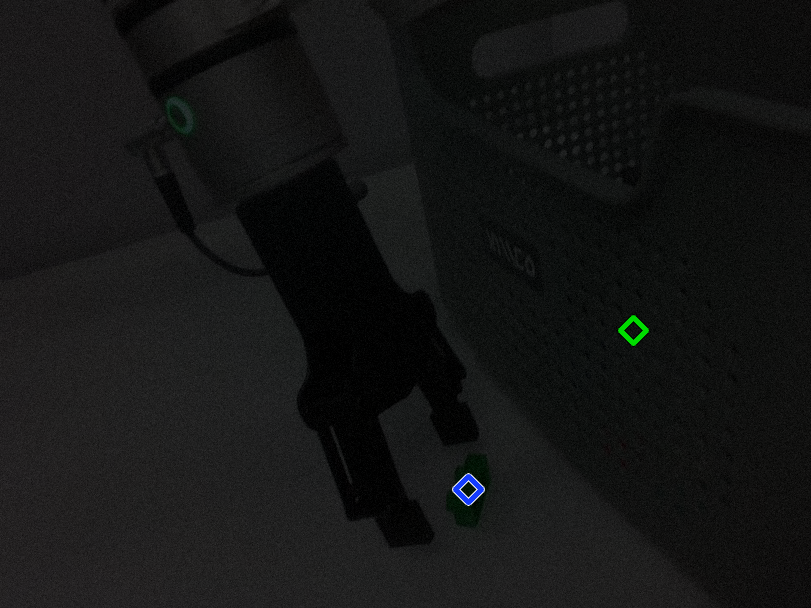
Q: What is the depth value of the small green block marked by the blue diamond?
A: 33.8 cm.
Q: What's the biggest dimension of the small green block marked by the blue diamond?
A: 3.3 cm.
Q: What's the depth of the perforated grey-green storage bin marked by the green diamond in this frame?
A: 26.0 cm.
